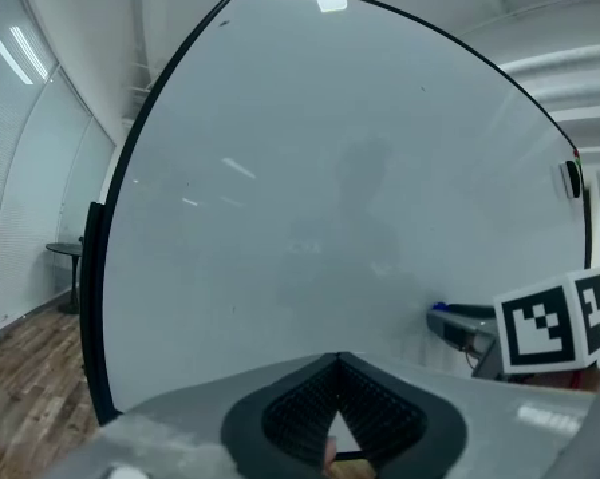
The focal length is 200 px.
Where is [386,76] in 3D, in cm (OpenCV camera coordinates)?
(13.1, -26.9, 26.1)

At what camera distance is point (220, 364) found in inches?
8.77

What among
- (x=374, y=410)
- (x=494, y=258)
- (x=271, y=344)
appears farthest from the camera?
(x=494, y=258)

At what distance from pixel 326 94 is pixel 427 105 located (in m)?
0.174

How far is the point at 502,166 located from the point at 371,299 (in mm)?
369

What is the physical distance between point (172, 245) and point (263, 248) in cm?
11.3

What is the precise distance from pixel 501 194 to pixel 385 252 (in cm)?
27.4

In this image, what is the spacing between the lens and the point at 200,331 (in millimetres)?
225

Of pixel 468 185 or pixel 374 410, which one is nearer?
pixel 374 410

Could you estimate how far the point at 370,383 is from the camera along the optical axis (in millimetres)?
71

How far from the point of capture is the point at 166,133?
240 mm

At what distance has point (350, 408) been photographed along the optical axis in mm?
83

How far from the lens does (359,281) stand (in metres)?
0.236

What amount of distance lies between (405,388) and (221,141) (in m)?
0.293

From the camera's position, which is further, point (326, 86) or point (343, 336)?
point (326, 86)

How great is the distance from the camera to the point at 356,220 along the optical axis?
0.793 ft

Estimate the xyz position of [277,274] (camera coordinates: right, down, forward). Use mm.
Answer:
(-26, 41, 233)

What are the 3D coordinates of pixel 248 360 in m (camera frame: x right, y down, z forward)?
(-0.067, 0.147, 0.225)

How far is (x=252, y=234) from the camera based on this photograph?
0.772ft

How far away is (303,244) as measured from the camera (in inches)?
9.32

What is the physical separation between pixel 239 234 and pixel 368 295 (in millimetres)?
173

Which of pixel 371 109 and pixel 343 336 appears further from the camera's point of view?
pixel 371 109

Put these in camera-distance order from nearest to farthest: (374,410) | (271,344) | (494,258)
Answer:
(374,410) → (271,344) → (494,258)
